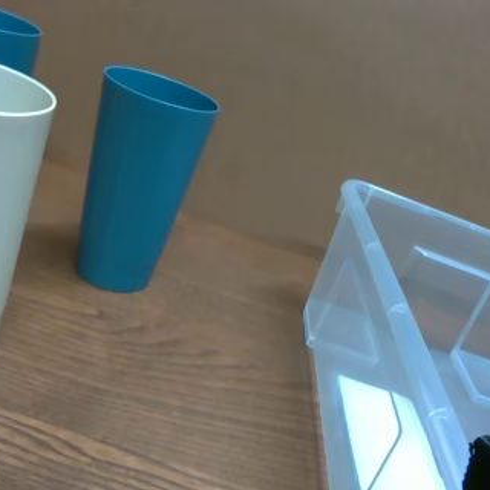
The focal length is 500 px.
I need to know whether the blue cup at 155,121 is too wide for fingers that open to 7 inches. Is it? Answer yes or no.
no

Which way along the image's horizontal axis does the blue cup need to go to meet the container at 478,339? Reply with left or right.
right

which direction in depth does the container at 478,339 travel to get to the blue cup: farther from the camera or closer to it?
closer

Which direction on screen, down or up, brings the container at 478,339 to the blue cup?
up

